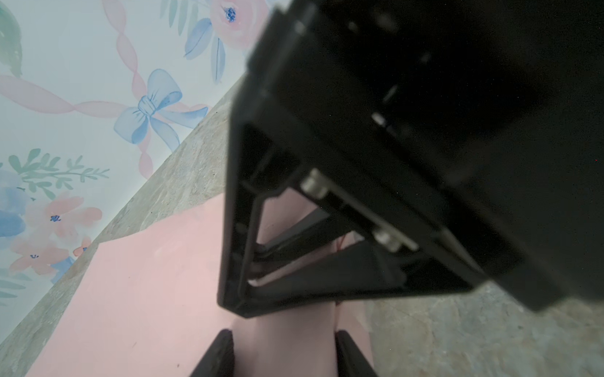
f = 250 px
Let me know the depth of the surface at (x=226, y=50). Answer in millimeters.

540 mm.

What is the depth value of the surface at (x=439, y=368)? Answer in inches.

4.9 in.

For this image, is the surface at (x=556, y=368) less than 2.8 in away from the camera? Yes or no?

No.

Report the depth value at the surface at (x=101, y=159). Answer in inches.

16.7 in.

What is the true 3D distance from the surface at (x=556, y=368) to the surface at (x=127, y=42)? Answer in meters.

0.605 m.

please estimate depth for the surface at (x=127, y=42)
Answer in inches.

16.6 in.

